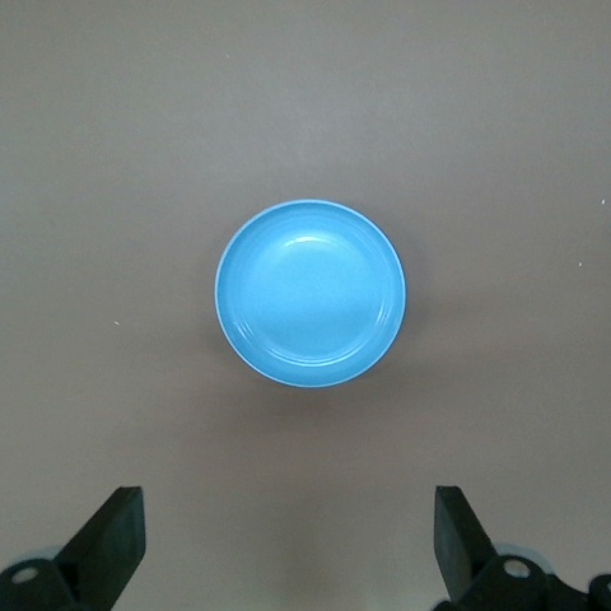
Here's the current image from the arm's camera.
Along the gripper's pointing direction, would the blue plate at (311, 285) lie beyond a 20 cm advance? yes
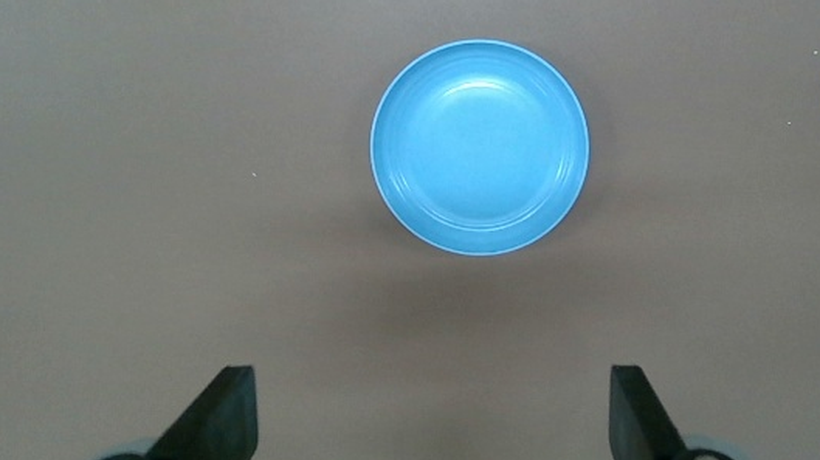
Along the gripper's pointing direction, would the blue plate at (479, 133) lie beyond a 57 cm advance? no
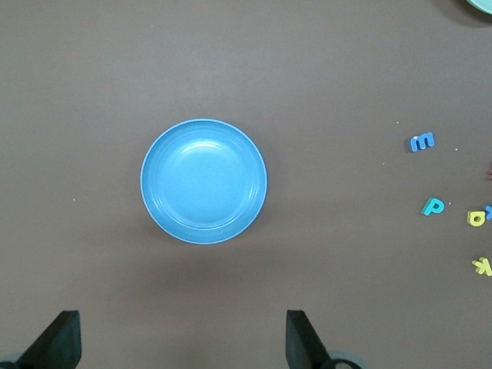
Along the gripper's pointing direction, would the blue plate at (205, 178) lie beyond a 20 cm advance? yes
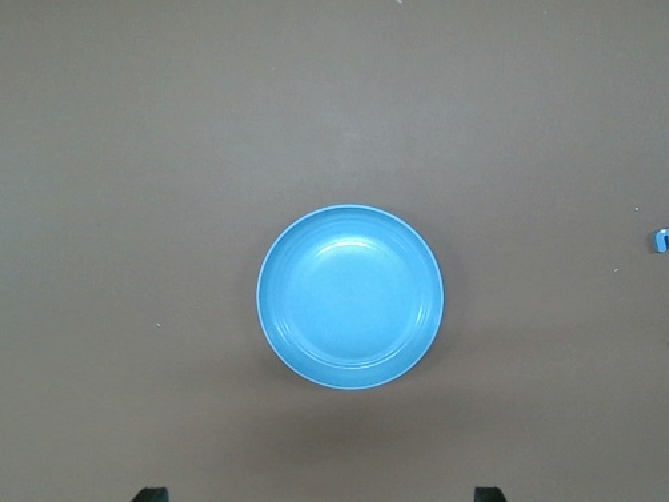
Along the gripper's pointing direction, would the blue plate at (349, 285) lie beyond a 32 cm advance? yes
